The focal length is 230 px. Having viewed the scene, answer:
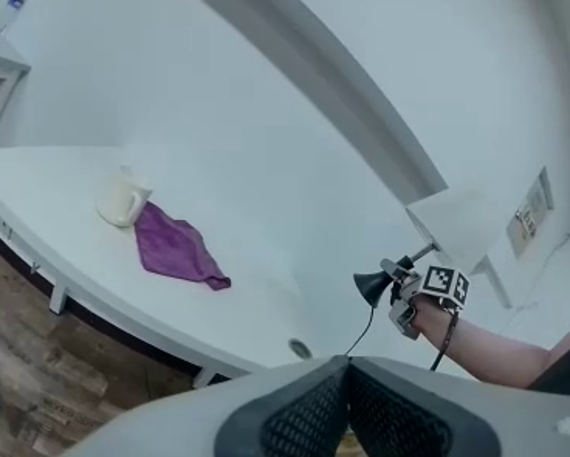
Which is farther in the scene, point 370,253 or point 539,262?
point 539,262

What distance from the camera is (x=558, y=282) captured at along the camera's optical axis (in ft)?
3.27

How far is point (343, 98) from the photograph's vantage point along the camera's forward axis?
81.6cm

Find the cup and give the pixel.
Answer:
(121, 202)

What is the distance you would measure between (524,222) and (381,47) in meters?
1.37

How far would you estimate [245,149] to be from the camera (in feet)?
2.70

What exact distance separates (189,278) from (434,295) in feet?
1.51

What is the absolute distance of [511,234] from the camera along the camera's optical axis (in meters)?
0.99

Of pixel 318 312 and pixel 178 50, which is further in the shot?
pixel 318 312

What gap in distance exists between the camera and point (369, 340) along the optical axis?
1.17 m

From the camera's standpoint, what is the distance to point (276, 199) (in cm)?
88.4

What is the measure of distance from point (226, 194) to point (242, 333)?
553mm

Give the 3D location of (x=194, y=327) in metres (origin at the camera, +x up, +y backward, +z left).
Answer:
(-0.151, -0.352, 0.146)

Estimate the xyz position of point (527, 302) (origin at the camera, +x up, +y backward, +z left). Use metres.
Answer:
(-0.568, -1.134, -1.820)

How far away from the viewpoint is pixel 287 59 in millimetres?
758

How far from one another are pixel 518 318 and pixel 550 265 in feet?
1.81

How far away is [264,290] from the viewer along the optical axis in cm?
63.9

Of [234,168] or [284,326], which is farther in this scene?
[234,168]
